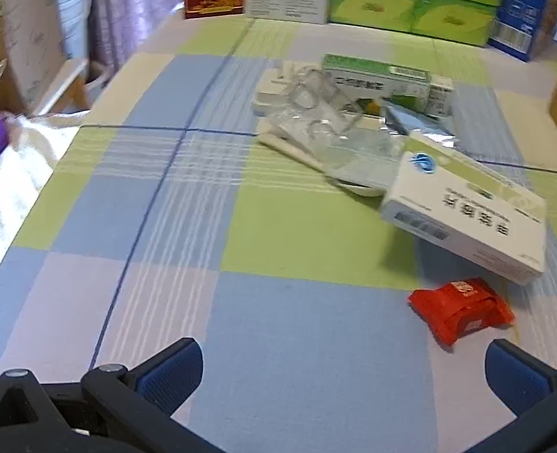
the surface at (235, 36) vs the surface at (366, 281) farther: the surface at (235, 36)
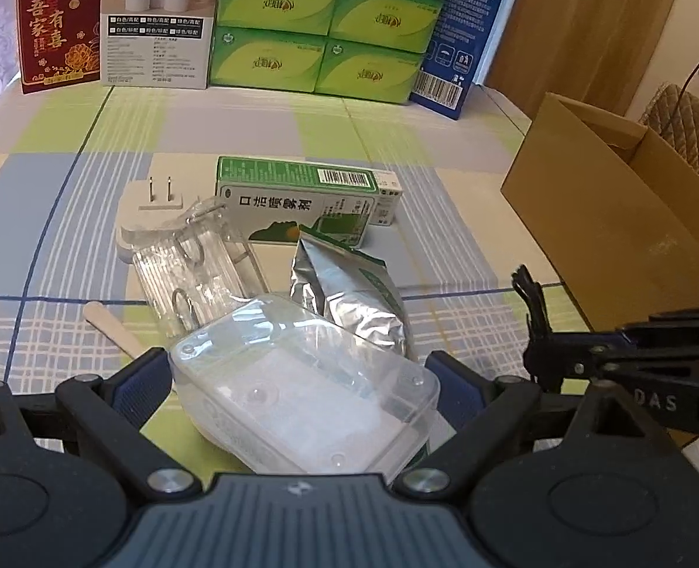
the surface at (352, 567) vs the surface at (21, 79) farther: the surface at (21, 79)
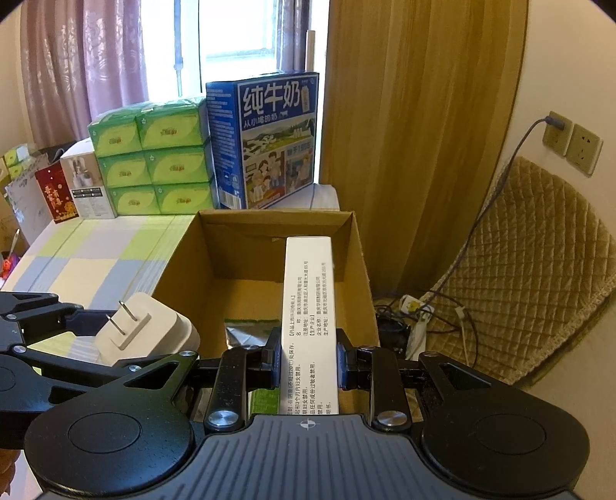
the surface at (187, 456) vs the surface at (448, 116) farther: the surface at (448, 116)
